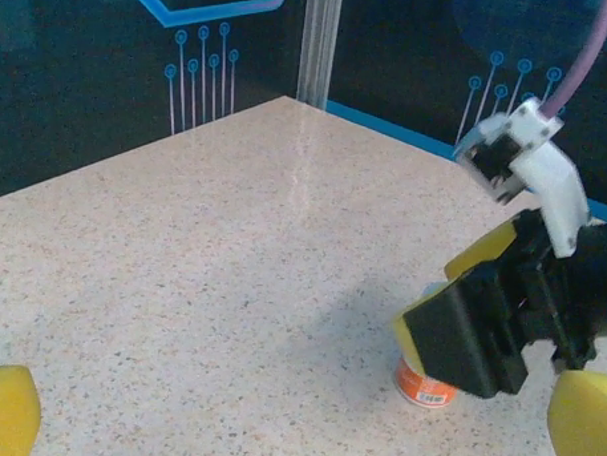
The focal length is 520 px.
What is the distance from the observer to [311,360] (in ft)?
1.282

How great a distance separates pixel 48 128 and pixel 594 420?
561 mm

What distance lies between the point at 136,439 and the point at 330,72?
2.140 ft

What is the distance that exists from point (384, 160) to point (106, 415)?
1.537 feet

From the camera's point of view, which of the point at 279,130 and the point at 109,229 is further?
the point at 279,130

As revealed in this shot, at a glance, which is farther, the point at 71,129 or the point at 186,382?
the point at 71,129

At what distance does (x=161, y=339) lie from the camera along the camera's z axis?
0.390m

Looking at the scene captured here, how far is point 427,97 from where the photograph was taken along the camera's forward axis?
2.471 ft

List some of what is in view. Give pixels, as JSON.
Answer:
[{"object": "bottle", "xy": [428, 383]}]

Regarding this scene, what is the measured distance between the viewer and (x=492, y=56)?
0.672m

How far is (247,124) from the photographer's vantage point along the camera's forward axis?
72.6cm

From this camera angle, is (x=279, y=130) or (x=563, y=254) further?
(x=279, y=130)

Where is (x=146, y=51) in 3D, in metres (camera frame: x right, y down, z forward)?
(-0.182, -0.205, 0.586)

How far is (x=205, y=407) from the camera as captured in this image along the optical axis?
34.7cm

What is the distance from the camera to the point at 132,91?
1.944 ft

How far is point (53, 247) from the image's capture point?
45.9 centimetres

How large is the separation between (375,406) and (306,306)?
10.5 cm

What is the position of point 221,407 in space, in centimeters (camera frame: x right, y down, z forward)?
(-5.5, 12.0, 34.8)
